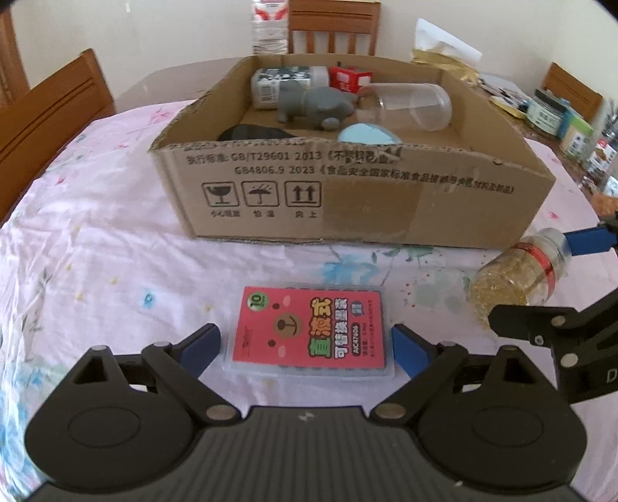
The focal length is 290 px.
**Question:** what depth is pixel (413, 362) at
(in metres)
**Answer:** 0.111

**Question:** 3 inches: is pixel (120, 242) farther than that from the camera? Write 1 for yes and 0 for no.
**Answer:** 1

